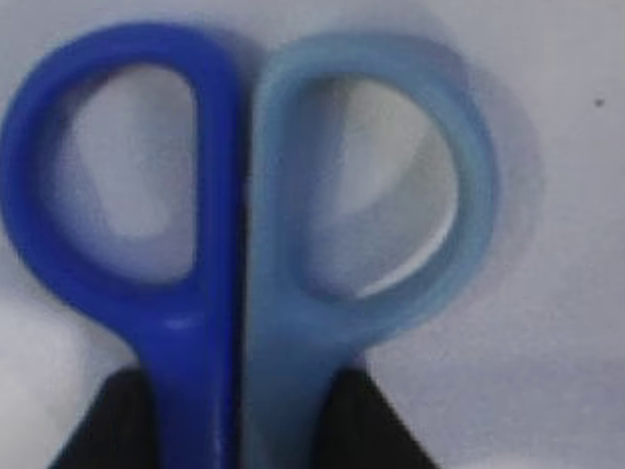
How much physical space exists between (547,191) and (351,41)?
2.8cm

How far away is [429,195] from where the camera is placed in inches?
4.08

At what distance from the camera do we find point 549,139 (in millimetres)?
105

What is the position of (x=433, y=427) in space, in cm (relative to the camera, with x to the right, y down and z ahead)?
(1.4, 2.3, 11.9)

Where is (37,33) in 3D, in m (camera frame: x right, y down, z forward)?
(-0.029, -0.021, 0.100)

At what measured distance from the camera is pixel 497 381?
11.6 cm

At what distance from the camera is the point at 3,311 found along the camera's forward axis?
0.369 ft

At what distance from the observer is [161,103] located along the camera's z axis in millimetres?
100

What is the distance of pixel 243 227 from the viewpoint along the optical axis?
0.103 meters

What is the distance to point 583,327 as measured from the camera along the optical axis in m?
0.114

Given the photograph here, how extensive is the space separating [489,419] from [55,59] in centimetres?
6.5

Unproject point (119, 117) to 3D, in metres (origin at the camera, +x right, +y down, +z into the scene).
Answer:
(-0.020, -0.012, 0.101)

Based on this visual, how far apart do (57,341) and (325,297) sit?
0.107ft

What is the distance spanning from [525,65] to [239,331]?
4.1 cm

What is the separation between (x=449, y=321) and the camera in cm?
11.3

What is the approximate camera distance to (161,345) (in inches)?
4.09

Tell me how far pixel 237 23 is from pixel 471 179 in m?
0.029

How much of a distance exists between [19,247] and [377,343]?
0.042 metres
